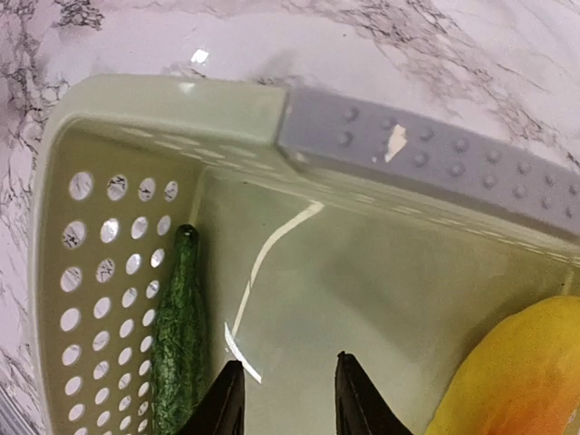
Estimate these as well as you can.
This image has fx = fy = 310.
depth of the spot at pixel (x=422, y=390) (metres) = 0.120
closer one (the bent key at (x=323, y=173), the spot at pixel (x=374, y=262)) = not in the image
